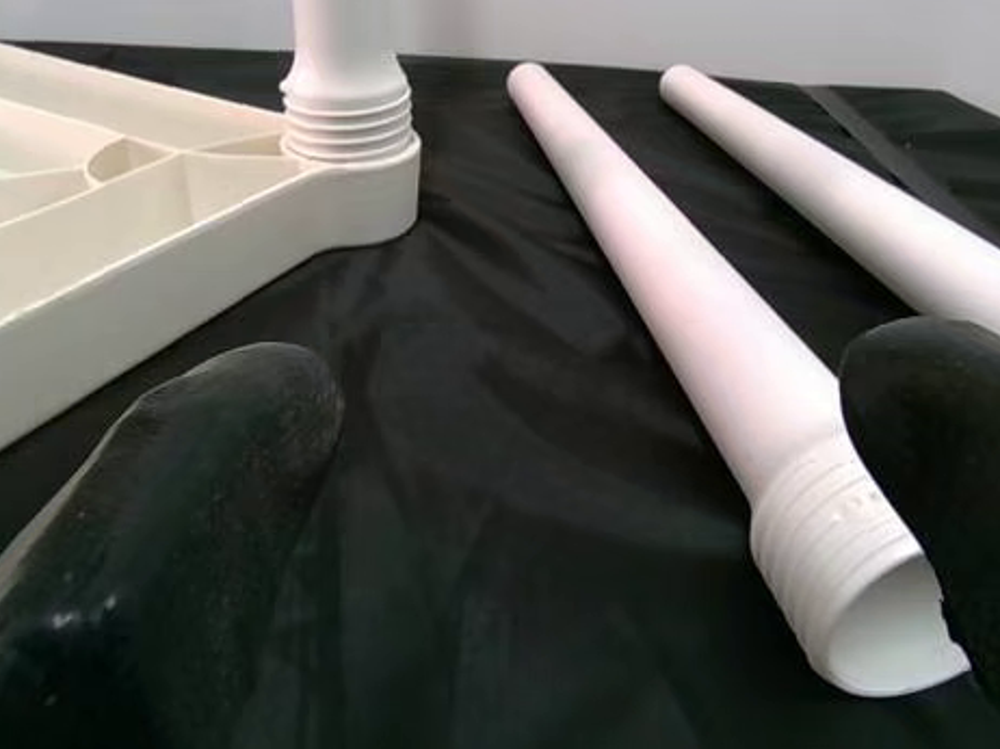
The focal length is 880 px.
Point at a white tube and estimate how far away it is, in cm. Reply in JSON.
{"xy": [806, 496], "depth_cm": 17.8}
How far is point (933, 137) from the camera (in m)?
0.551
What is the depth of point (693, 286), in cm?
26.7
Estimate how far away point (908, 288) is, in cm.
31.2
